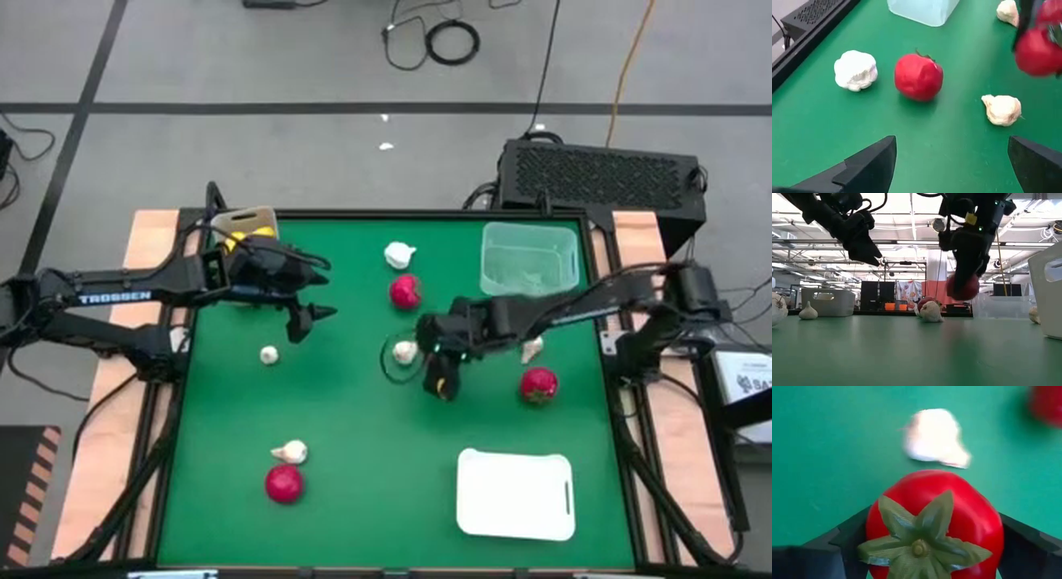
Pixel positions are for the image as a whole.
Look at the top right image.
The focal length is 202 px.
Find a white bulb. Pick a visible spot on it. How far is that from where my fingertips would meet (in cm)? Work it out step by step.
Where the fingertips would meet: at (953, 148), depth ≈ 11.0 cm
White bulb: at (855, 69), depth ≈ 27.5 cm
Forward = object depth - fingertip depth = 27.5 - 11.0 = 16.5 cm
Right of the fingertips ≈ -11.8 cm
Down from the fingertips ≈ -8.0 cm
Total distance = sqrt(forward^2 + right^2 + down^2) = sqrt(16.5^2 + (-11.8)^2 + (-8.0)^2) = 21.8 cm
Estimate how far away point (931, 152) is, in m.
0.270
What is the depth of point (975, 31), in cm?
41.2
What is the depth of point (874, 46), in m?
0.363
